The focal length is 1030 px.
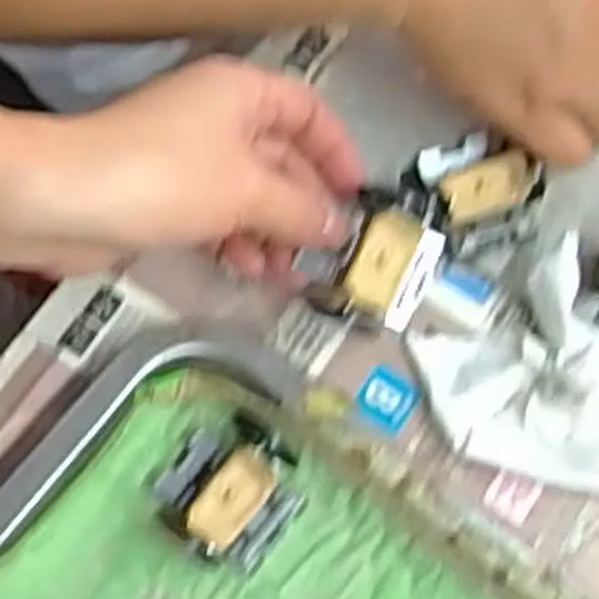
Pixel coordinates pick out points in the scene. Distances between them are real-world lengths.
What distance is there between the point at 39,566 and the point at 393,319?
5.78 inches

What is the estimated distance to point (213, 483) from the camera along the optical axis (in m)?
0.34

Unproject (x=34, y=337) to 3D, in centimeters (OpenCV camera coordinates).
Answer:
(-9.9, 1.4, 37.9)

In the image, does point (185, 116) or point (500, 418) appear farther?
point (500, 418)

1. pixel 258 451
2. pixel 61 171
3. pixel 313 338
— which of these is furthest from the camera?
pixel 313 338

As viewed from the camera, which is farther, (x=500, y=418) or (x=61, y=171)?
(x=500, y=418)

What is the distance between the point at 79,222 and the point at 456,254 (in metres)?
0.16

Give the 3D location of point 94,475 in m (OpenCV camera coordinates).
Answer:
(-0.071, 0.061, 0.353)

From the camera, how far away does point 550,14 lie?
338mm

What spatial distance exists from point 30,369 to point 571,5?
0.22 metres

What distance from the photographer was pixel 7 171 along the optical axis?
266 mm

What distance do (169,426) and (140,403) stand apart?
17 mm

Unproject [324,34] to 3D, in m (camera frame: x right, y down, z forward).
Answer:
(0.010, -0.106, 0.417)

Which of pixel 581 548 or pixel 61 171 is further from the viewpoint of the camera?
pixel 581 548

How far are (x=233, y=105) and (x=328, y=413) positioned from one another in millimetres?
108

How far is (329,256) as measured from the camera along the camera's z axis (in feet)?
1.16

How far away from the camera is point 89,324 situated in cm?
37.6

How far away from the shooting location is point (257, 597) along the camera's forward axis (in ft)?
1.14

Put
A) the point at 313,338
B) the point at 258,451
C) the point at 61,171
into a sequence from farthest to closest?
the point at 313,338
the point at 258,451
the point at 61,171

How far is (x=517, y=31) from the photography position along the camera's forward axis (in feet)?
1.12

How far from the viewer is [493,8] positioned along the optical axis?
0.34 m

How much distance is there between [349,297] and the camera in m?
0.34

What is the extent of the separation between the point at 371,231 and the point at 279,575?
120 millimetres
